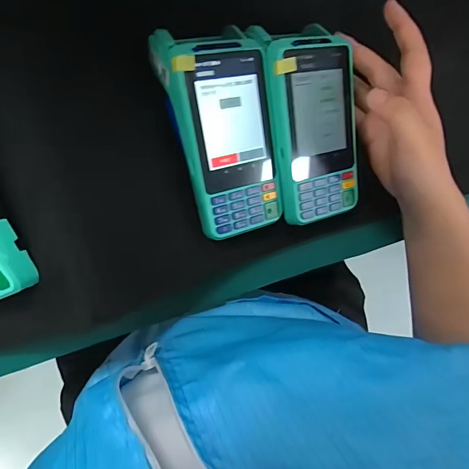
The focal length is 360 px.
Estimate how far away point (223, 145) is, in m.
0.277
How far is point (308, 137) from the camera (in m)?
0.300
